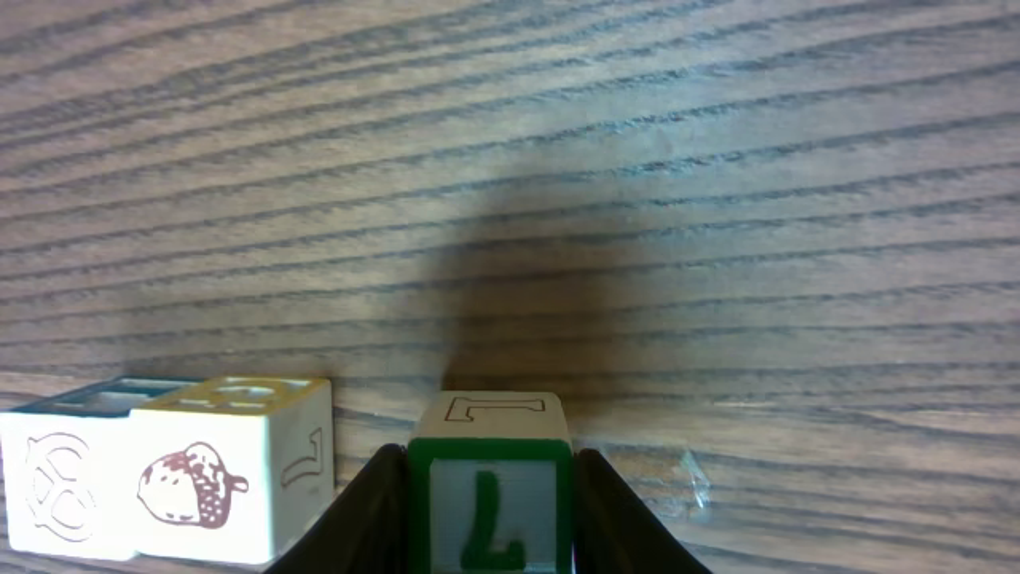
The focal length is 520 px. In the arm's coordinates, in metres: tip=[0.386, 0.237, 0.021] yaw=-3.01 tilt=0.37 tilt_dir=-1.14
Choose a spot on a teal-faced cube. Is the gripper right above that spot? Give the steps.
Teal-faced cube: pixel (490, 456)
Where the gripper would land: (504, 474)
Error right in the picture ≈ -0.001 m
Error up in the picture ≈ 0.008 m
Picture right, in the arm's axes = (cos(yaw), sin(yaw)) = (cos(-3.01), sin(-3.01)) = (-0.991, -0.131)
Picture up, in the arm's axes = (-sin(yaw), cos(yaw)) = (0.131, -0.991)
Move = error right × picture right + error up × picture up = -0.001 × (-0.991, -0.131) + 0.008 × (0.131, -0.991) = (0.002, -0.008) m
Goal = tip + move = (0.386, 0.237) + (0.002, -0.008) = (0.388, 0.229) m
Length of the move = √(0.002² + (-0.008)²) = 0.008 m
Lined up (within 0.02 m)? 0.008 < 0.02, so yes
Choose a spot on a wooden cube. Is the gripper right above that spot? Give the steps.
Wooden cube: pixel (231, 440)
Where the gripper would land: (504, 474)
Error right in the picture ≈ -0.054 m
Error up in the picture ≈ 0.004 m
Picture right, in the arm's axes = (cos(yaw), sin(yaw)) = (cos(-3.01), sin(-3.01)) = (-0.991, -0.131)
Picture up, in the arm's axes = (-sin(yaw), cos(yaw)) = (0.131, -0.991)
Move = error right × picture right + error up × picture up = -0.054 × (-0.991, -0.131) + 0.004 × (0.131, -0.991) = (0.054, 0.003) m
Goal = tip + move = (0.386, 0.237) + (0.054, 0.003) = (0.440, 0.240) m
Length of the move = √(0.054² + 0.003²) = 0.054 m
Lined up (within 0.02 m)? 0.054 ≥ 0.02, so no
